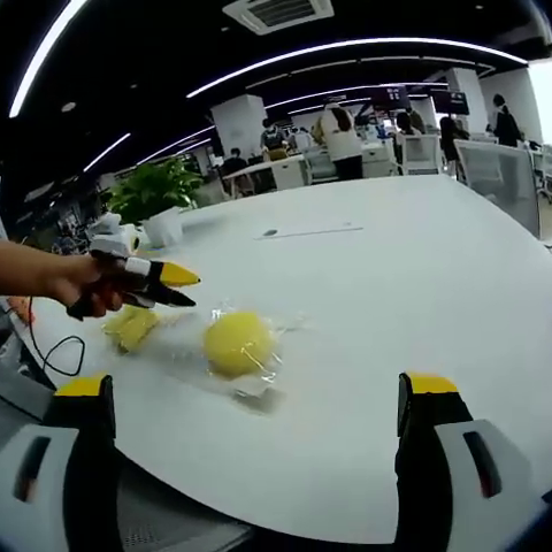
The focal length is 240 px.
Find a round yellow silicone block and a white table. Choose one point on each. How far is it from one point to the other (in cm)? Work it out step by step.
Round yellow silicone block: at (237, 342), depth ~ 27.1 cm
White table: at (438, 288), depth ~ 28.4 cm
Gap across the image ~ 29.8 cm
Depth gap = 28.4 - 27.1 = 1.3 cm
Total distance = sqrt(gap across the image**2 + depth gap**2) = sqrt(29.8**2 + 1.3**2) = 29.8 cm
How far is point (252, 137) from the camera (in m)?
5.04
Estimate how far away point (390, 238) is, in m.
0.45
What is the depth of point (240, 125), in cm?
497.2
